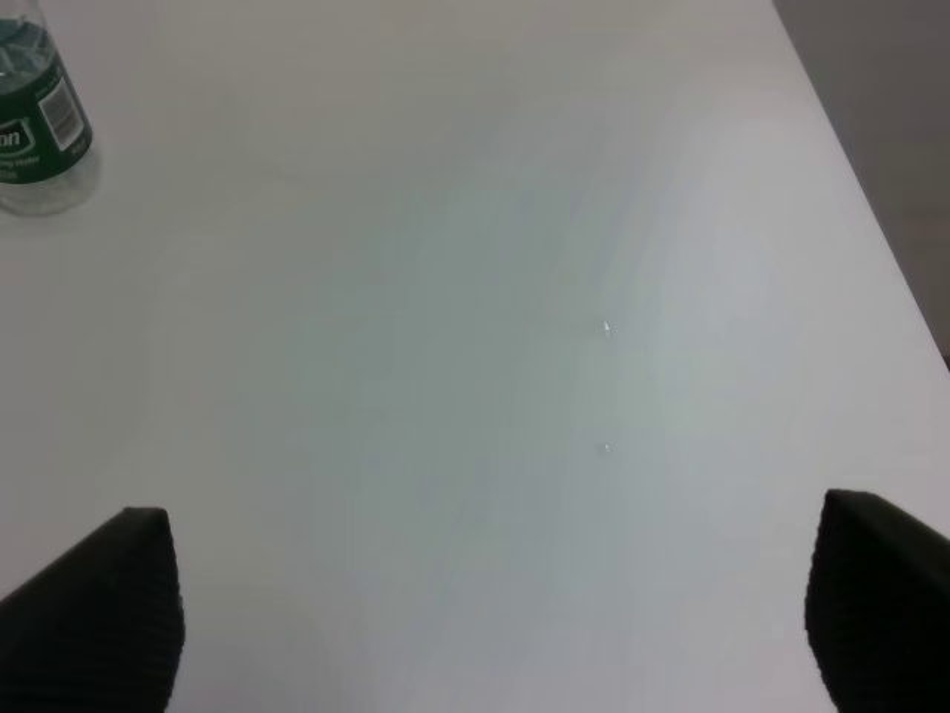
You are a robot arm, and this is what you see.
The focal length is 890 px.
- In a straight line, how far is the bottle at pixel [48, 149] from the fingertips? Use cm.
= 39.9
